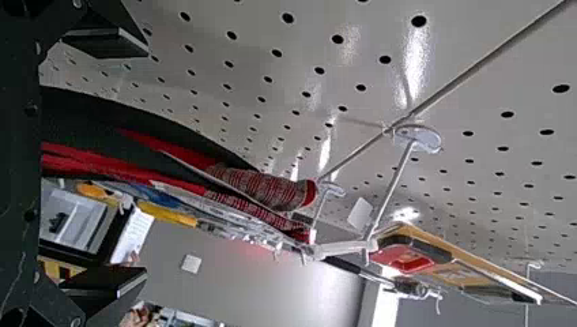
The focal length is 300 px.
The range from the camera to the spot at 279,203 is 153 millimeters.
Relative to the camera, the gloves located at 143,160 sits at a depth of 129 millimeters.
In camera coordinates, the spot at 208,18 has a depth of 172 millimeters.
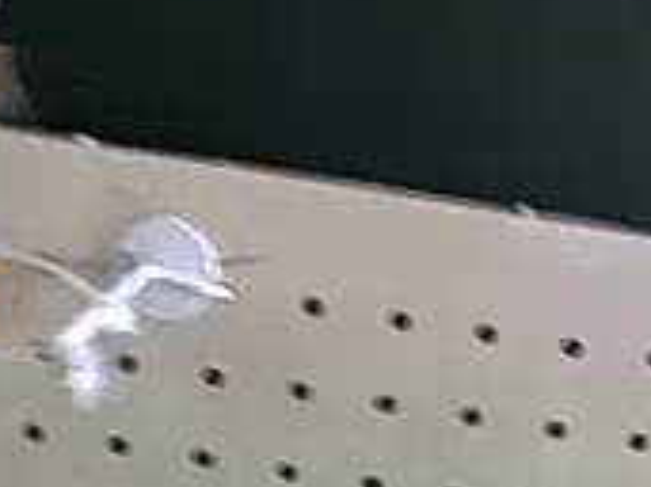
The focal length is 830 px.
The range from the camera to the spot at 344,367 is 273 millimeters.
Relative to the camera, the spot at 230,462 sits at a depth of 279 millimeters.
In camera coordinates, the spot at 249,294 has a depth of 273 millimeters.
